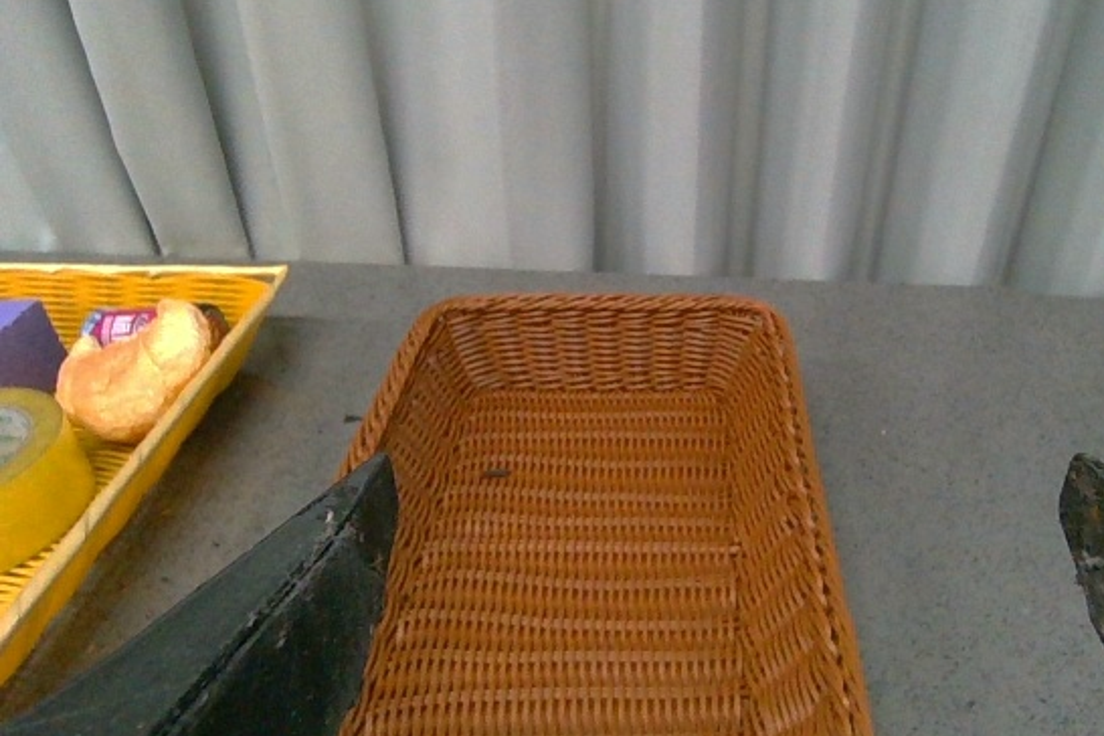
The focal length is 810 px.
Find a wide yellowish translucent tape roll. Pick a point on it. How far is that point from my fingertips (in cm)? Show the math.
Where the fingertips would meet: pixel (711, 475), depth ≈ 10.0 cm
Wide yellowish translucent tape roll: pixel (47, 478), depth ≈ 44.0 cm
Ahead = object depth - fingertip depth = 44.0 - 10.0 = 34.0 cm
Right of the fingertips ≈ -33.9 cm
Down from the fingertips ≈ 7.9 cm
Total distance = sqrt(ahead^2 + right^2 + down^2) = sqrt(34.0^2 + (-33.9)^2 + 7.9^2) = 48.7 cm
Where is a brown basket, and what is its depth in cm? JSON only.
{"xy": [613, 583], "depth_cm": 41.7}
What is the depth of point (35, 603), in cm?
35.4
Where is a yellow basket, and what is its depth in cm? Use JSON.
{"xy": [43, 583], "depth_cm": 36.0}
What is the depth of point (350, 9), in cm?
61.6
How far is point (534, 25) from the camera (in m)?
0.611
